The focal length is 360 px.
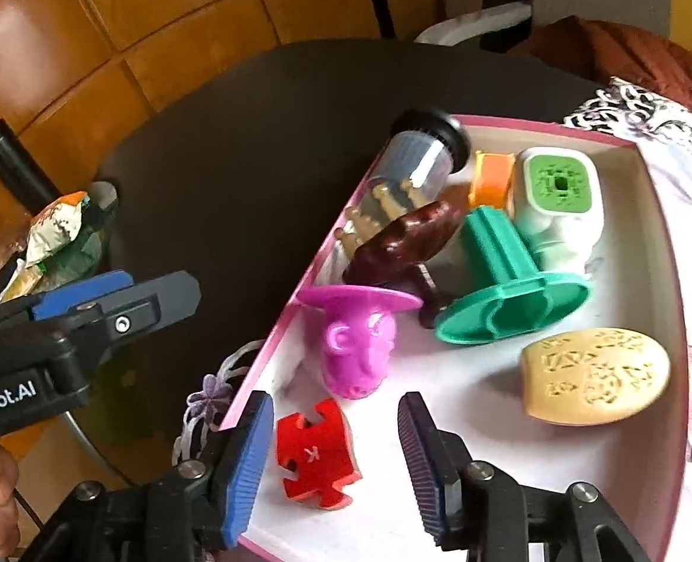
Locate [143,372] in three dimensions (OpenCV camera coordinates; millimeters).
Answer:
(-139, 61, 215)

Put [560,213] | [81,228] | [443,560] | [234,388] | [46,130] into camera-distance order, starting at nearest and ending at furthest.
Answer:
[443,560]
[560,213]
[234,388]
[81,228]
[46,130]

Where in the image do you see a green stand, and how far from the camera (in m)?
(508, 288), 0.138 m

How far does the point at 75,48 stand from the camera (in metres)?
0.49

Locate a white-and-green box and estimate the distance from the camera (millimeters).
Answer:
(561, 199), 156 millimeters

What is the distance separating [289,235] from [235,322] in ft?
0.24

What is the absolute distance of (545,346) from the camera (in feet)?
0.43

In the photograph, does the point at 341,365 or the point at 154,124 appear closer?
the point at 341,365

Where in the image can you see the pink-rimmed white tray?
(278, 329)

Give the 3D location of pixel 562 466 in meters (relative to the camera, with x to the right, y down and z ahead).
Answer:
(0.092, 0.076, 0.118)

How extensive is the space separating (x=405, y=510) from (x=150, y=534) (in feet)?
0.36

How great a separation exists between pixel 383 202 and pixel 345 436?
103mm

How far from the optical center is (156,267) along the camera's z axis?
0.29 metres

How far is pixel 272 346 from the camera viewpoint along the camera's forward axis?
0.16 metres

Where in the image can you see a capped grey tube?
(423,152)

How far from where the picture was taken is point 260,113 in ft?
1.42

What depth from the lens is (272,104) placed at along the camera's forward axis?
0.44m

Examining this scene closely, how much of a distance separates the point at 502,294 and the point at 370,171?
12.5 centimetres

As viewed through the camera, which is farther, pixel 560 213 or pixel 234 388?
pixel 234 388

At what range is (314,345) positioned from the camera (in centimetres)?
18.5

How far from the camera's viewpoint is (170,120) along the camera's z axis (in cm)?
56.4
